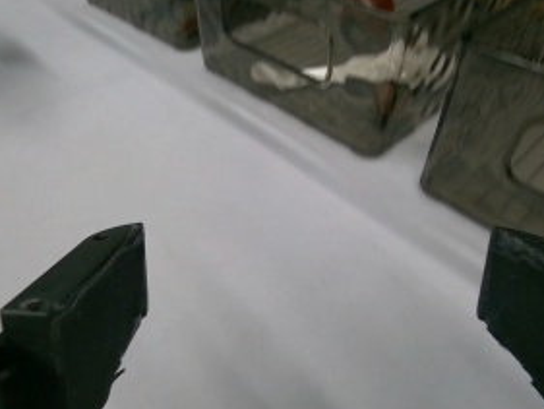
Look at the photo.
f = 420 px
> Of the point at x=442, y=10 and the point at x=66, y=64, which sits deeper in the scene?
the point at x=66, y=64
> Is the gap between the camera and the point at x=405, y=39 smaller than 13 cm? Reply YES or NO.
NO
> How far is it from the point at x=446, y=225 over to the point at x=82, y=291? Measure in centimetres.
16.8 cm
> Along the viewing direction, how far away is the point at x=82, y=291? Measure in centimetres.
6.6 cm
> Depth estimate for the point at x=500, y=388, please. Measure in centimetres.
14.2 cm
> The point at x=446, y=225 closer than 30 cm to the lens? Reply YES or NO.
YES
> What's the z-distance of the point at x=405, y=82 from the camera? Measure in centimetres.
20.2 cm
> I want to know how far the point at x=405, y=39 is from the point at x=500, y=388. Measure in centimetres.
13.9 cm
